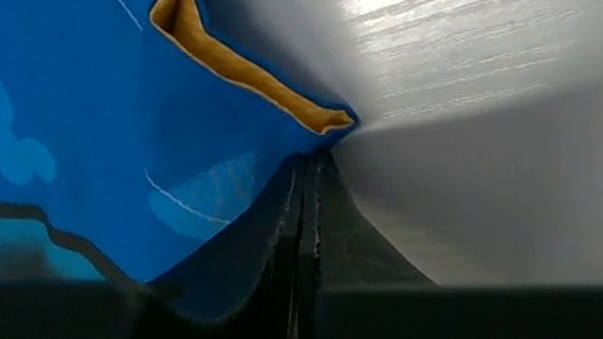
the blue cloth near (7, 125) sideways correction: left 10 cm
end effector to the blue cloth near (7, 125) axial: 4 cm
